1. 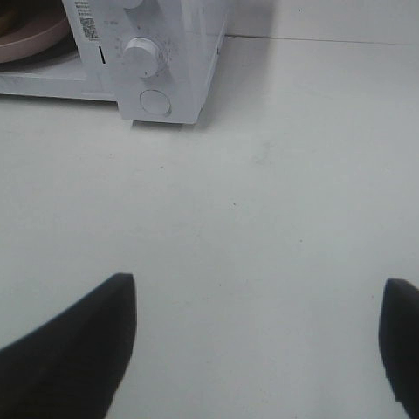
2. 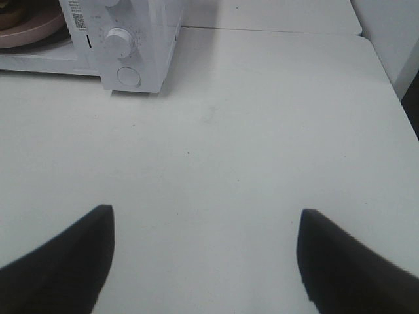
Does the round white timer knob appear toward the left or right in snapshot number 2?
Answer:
Left.
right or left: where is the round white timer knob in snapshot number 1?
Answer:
Left.
